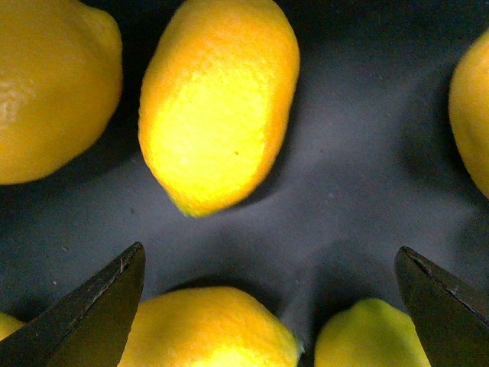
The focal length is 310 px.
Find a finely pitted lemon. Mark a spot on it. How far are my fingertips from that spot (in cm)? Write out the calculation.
Where the fingertips would meet: pixel (268, 255), depth ≈ 10.0 cm
Finely pitted lemon: pixel (218, 107), depth ≈ 9.5 cm
Forward = object depth - fingertip depth = 9.5 - 10.0 = -0.5 cm
Right of the fingertips ≈ -1.6 cm
Down from the fingertips ≈ -4.7 cm
Straight-line distance = sqrt(forward^2 + right^2 + down^2) = sqrt((-0.5)^2 + (-1.6)^2 + (-4.7)^2) = 5.0 cm
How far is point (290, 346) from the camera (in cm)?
11.7
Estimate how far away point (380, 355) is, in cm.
10.2
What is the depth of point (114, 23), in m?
0.126
